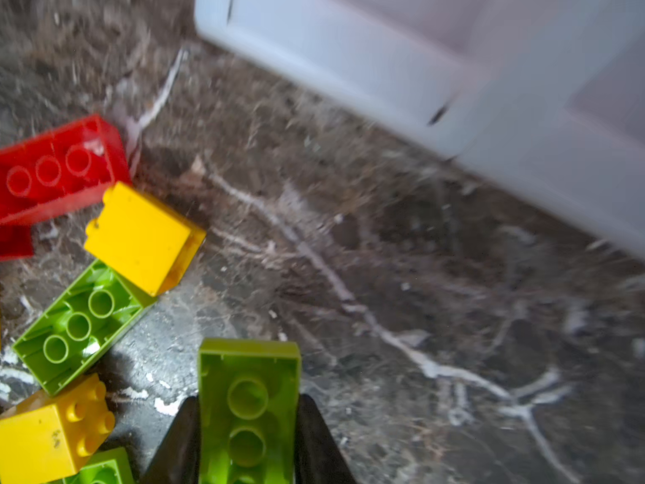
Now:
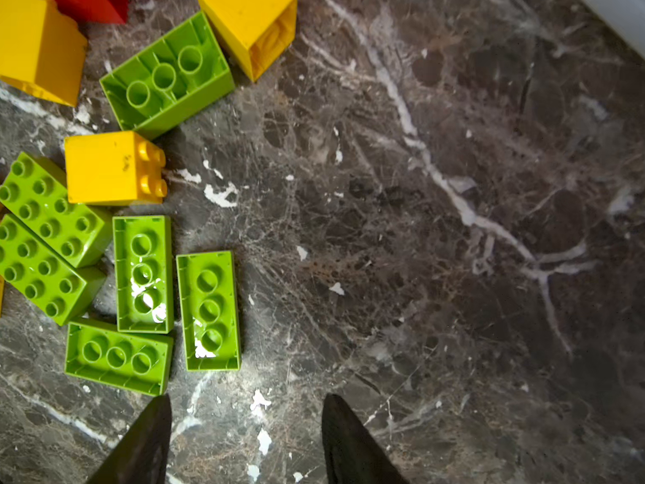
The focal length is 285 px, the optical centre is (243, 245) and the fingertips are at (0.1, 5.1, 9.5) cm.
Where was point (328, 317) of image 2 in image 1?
out of view
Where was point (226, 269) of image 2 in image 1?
out of view
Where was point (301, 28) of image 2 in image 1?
[211, 221]
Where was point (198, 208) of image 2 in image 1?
[153, 425]
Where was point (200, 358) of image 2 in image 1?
out of view
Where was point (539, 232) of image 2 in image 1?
[506, 367]
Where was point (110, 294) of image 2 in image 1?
out of view
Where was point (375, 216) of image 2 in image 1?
[337, 390]
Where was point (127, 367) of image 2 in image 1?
out of view
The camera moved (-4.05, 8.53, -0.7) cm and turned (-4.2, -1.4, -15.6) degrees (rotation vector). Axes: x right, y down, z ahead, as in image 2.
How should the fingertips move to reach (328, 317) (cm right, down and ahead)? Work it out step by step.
Match in image 1: out of view, so can't triangulate
Depth by eye ≈ 16.6 cm
Right of the camera ≈ 5.0 cm
Down from the camera ≈ 3.9 cm
From the fingertips = (right, down, depth) − fingertips = (5.0, 3.9, 16.6) − (0.1, 5.1, 9.5) = (4.9, -1.2, 7.1) cm
If I closed now, would that point be between the fingertips? no
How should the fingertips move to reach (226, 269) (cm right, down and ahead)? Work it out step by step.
Match in image 1: out of view, so can't triangulate
Depth by eye ≈ 16.3 cm
Right of the camera = (x − centre x) × depth ÷ focal length = (226 − 243) × 16.3 ÷ 285 = -1.0 cm
Down from the camera = (y − centre y) × depth ÷ focal length = (269 − 245) × 16.3 ÷ 285 = 1.4 cm
From the fingertips = (right, down, depth) − fingertips = (-1.0, 1.4, 16.3) − (0.1, 5.1, 9.5) = (-1.1, -3.7, 6.8) cm
If I closed now, would that point be between the fingertips? no
